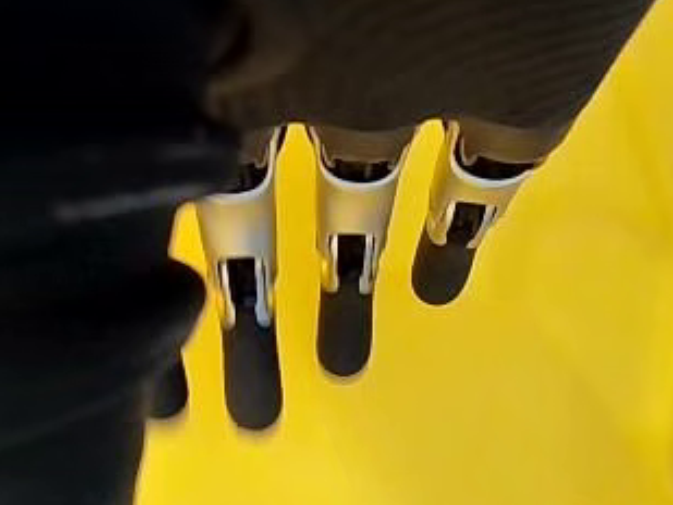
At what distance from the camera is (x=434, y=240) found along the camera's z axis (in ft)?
0.491

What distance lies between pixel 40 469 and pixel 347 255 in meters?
0.099

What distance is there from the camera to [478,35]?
0.071 metres

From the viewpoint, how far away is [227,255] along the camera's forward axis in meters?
0.135

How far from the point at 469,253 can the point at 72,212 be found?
0.113 m

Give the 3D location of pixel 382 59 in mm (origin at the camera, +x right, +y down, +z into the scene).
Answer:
(5, -20, 72)

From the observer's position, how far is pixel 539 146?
4.03 inches

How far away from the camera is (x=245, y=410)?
15.1 cm

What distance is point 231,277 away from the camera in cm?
13.9

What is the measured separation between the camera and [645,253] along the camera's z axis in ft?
0.921

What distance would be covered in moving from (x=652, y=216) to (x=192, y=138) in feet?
0.874

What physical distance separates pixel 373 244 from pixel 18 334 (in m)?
0.100

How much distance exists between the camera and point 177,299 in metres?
0.060

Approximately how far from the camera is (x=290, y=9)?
0.201 ft

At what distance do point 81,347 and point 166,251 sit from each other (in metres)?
0.013

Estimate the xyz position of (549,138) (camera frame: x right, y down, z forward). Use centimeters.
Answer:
(3.0, -1.6, 9.9)

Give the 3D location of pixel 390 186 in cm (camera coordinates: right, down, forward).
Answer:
(1.0, -1.2, 13.0)
